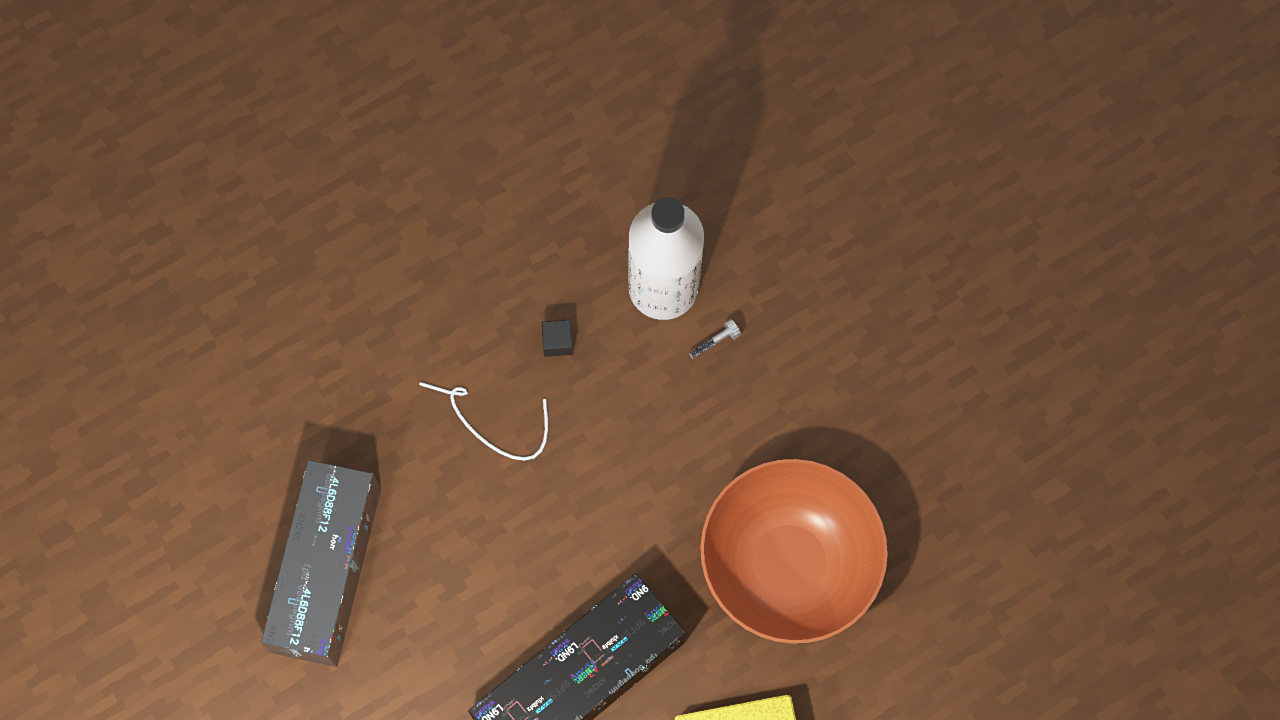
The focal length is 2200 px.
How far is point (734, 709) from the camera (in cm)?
202.9
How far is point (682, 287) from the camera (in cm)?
208.3
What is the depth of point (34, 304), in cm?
217.0
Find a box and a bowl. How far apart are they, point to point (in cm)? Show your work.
Box: at (321, 563), depth ~ 203.0 cm
Bowl: at (794, 551), depth ~ 210.6 cm
Difference across the image ~ 44.3 cm
Depth difference = 210.6 - 203.0 = 7.6 cm
Total distance = sqrt(difference across the image**2 + depth difference**2) = sqrt(44.3**2 + 7.6**2) = 44.9 cm
